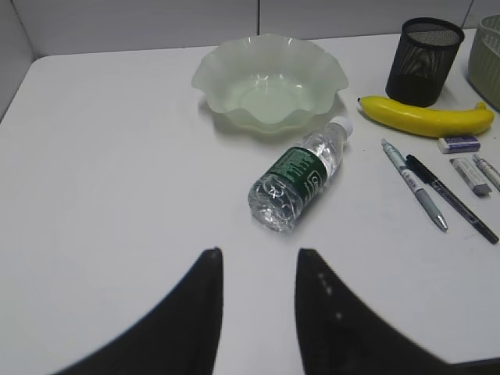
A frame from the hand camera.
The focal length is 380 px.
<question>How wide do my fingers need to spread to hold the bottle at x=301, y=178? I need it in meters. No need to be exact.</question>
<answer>0.06 m.</answer>
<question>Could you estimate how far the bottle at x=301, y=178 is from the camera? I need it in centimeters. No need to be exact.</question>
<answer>41 cm.</answer>
